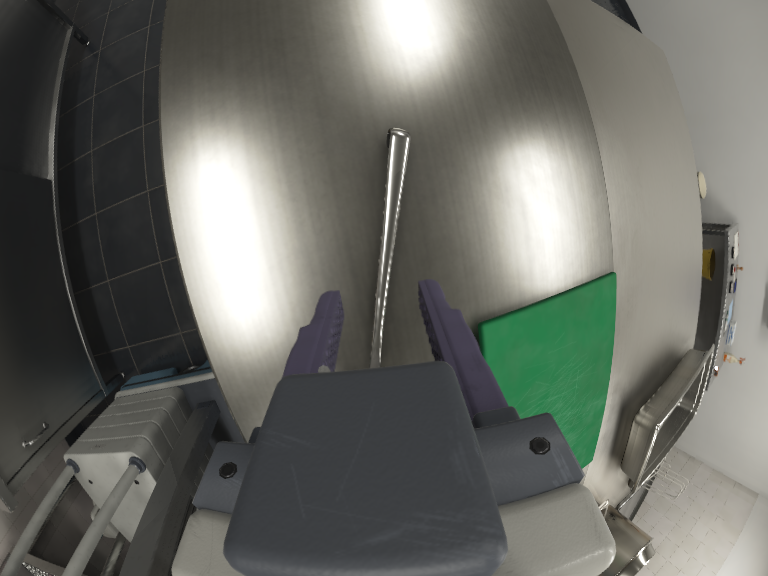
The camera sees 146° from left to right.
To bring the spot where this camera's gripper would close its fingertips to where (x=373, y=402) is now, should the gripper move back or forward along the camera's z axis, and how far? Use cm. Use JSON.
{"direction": "back", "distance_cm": 12.7}

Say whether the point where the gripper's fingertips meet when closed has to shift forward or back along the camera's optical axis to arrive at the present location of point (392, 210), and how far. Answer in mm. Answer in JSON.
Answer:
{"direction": "forward", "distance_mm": 121}

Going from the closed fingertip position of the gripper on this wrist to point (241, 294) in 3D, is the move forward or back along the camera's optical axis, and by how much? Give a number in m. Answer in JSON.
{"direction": "forward", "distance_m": 0.112}

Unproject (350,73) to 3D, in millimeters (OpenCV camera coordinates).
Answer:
(-37, -235, 271)

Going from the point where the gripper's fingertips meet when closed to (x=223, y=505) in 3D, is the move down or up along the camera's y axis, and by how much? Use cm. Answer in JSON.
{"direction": "down", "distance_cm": 3.8}

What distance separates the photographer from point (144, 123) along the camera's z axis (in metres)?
0.85

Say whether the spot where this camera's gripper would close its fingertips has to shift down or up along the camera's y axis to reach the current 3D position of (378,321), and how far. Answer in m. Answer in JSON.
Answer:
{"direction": "down", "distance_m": 0.029}

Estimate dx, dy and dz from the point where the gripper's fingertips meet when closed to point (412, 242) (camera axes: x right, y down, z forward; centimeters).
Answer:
(3.3, -5.5, 15.1)

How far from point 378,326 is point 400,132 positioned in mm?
201

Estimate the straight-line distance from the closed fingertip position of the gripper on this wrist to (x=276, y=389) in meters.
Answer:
0.12

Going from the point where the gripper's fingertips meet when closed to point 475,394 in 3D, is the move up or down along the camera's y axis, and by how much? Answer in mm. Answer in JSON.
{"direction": "down", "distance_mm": 25}

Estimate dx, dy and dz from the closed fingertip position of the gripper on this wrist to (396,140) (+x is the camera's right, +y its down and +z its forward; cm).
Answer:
(1.4, -15.0, 10.2)

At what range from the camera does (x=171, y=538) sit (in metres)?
0.36

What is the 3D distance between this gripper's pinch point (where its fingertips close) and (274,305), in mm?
165

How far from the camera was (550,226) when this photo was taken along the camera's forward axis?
368mm

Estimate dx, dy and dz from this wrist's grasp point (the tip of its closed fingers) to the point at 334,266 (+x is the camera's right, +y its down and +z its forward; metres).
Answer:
(-0.048, -0.028, 0.133)

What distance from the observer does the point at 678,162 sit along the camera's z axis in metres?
0.53

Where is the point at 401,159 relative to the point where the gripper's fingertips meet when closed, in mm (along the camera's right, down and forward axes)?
(19, -132, 109)
